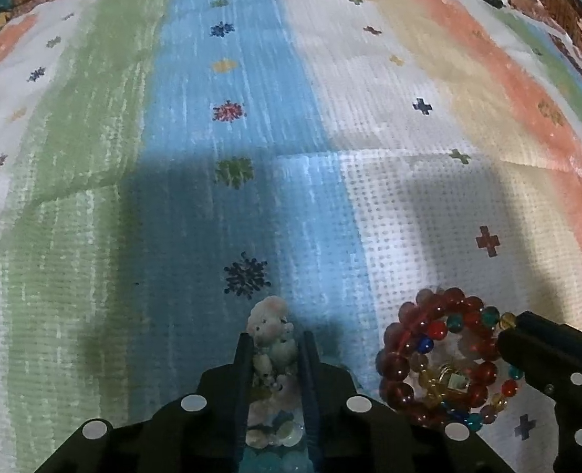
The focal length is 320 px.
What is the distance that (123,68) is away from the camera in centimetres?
21.6

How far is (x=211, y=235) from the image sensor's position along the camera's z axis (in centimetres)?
15.9

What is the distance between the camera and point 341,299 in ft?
0.492

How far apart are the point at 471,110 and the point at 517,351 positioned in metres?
0.197

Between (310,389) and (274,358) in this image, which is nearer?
(310,389)

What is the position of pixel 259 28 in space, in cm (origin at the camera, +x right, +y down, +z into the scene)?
(-2.6, -18.7, 24.6)

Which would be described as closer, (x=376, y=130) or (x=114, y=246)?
(x=114, y=246)

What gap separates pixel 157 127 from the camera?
188 millimetres

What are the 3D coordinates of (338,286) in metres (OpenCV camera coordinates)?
(0.023, 0.024, 0.152)

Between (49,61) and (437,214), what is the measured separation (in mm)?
368

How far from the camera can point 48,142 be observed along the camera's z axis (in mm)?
178

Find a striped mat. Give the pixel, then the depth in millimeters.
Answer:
[322, 139], 191 millimeters

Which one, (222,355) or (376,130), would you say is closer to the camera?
(222,355)

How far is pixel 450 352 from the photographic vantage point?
14.2cm

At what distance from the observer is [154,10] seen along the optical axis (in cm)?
26.0

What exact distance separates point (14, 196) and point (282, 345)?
198 millimetres

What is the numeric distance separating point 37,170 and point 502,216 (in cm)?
31.2

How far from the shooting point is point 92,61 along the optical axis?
220 millimetres
